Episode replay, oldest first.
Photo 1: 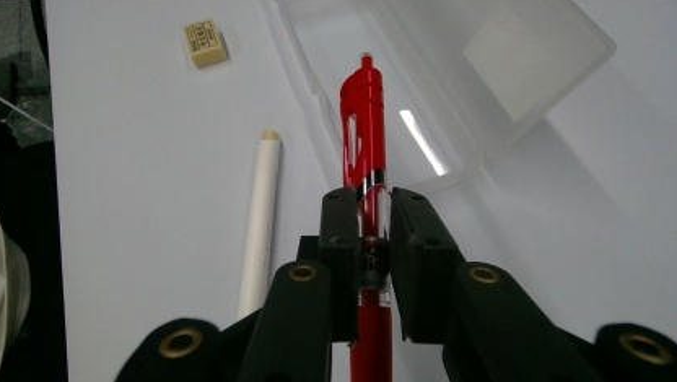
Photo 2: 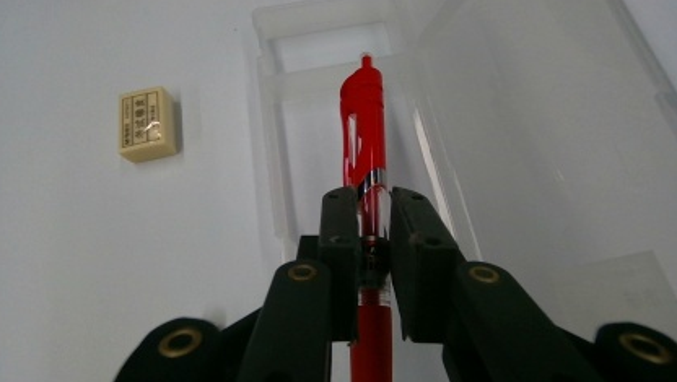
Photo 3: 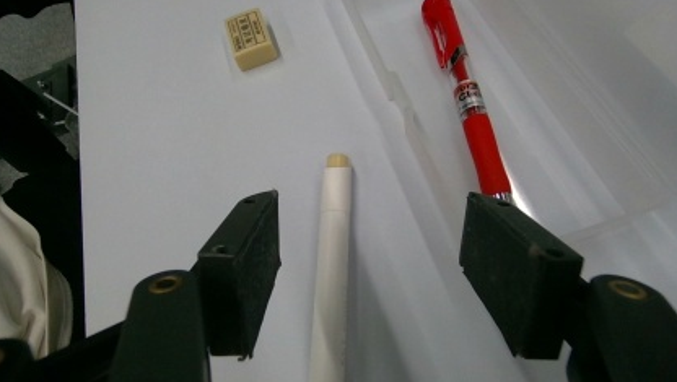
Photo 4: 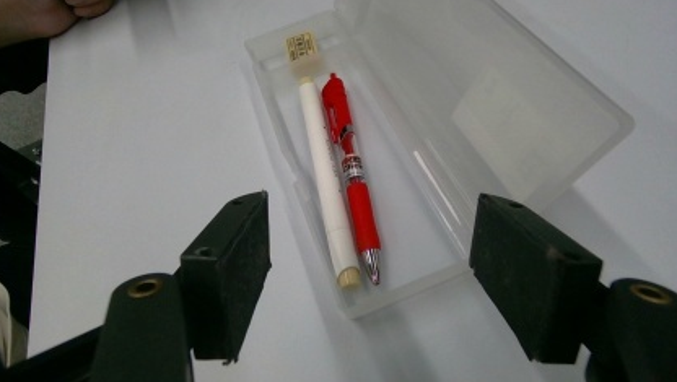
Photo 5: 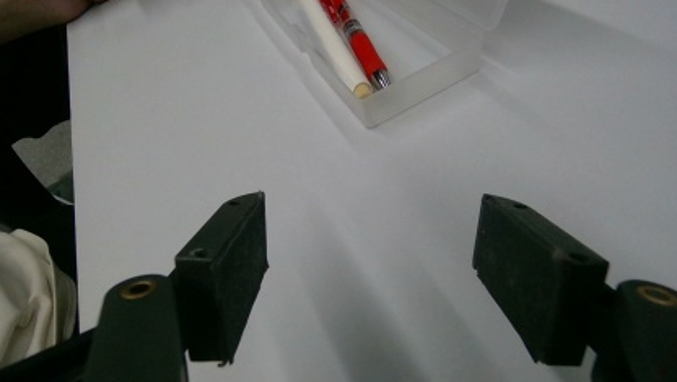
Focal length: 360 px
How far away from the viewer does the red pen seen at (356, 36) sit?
20.9 cm
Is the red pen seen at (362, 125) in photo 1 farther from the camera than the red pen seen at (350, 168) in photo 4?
no
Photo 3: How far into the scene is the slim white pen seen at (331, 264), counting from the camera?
14.0 cm
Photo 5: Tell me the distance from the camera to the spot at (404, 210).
14.8 cm
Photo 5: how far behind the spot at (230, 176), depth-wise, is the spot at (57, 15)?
19.4 cm
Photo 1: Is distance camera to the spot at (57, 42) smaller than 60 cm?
yes
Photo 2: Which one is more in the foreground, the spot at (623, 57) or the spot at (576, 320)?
the spot at (576, 320)
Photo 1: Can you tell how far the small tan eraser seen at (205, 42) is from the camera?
24.4 cm
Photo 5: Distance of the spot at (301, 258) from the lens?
14.7 cm
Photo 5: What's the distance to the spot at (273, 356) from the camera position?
12.7 cm
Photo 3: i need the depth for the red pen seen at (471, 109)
15.8 cm
